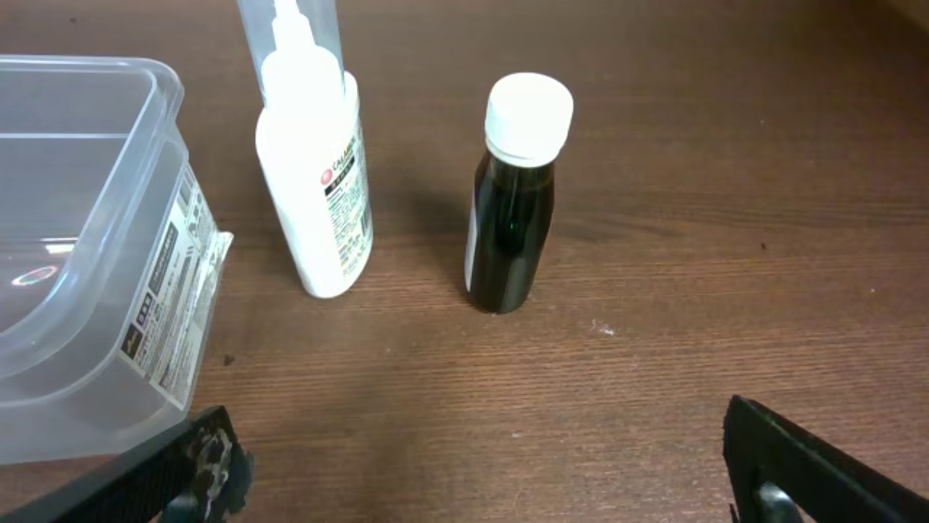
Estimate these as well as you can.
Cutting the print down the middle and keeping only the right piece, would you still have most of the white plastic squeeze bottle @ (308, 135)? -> no
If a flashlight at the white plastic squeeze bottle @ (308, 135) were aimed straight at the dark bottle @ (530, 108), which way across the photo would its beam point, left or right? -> right
